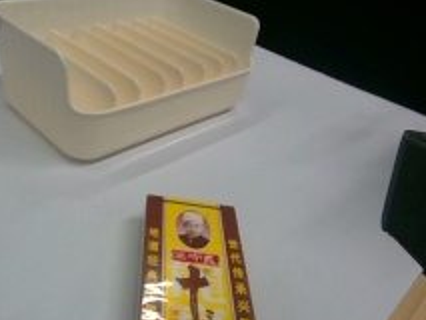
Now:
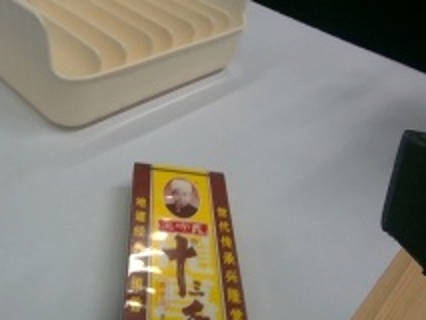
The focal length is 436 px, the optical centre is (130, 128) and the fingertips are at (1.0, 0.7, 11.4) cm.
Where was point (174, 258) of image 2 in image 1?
[187, 287]
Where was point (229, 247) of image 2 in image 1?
[240, 277]
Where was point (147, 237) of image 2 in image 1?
[160, 266]
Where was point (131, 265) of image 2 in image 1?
[144, 293]
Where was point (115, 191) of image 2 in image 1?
[127, 222]
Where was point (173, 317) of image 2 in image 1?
out of view
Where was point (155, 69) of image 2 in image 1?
[166, 106]
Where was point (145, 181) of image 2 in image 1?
[157, 212]
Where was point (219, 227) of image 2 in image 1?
[230, 258]
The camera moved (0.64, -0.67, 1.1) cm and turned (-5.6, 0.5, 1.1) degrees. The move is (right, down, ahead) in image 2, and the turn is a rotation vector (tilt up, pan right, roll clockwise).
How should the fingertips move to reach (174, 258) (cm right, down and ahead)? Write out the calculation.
Match in image 1: (187, 287)
Lens distortion: small
With the camera's turn undone = (187, 287) rotated by (5.6, -0.5, -1.1) degrees = (184, 239)
Parallax in y = 239 - 258 = -19 px
Pixels from centre = 239 - 128 = 111 px
Depth = (focal length × move down - pixels from centre × move ahead) / parallax = (436 × (-0.67) - 111 × 1.1) / (-19) = (-292.12 - 122.1) / (-19) = -414.22 / (-19) = 21.8 cm
Right of the camera = (x - centre x) × depth / focal length = (174 - 130) × 21.8 / 436 = 2.2 cm
Down from the camera = (y - centre y) × depth / focal length = (258 - 128) × 21.8 / 436 = 6.5 cm
From the fingertips = (right, down, depth) - fingertips = (2.2, 6.5, 21.8) - (1.0, 0.7, 11.4) = (1.2, 5.8, 10.4) cm
Between the fingers? no
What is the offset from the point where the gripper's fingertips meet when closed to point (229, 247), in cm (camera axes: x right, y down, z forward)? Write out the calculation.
Match in image 1: (240, 277)
Lens distortion: small
With the camera's turn undone = (240, 277) rotated by (5.6, -0.5, -1.1) degrees = (235, 229)
Parallax in y = 229 - 247 = -18 px
Pixels from centre = 229 - 128 = 101 px
Depth = (focal length × move down - pixels from centre × move ahead) / parallax = (436 × (-0.67) - 101 × 1.1) / (-18) = (-292.12 - 111.1) / (-18) = -403.22 / (-18) = 22.4 cm
Right of the camera = (x - centre x) × depth / focal length = (229 - 130) × 22.4 / 436 = 5.1 cm
Down from the camera = (y - centre y) × depth / focal length = (247 - 128) × 22.4 / 436 = 6.1 cm
From the fingertips = (right, down, depth) - fingertips = (5.1, 6.1, 22.4) - (1.0, 0.7, 11.4) = (4.1, 5.4, 11.0) cm
Between the fingers? no
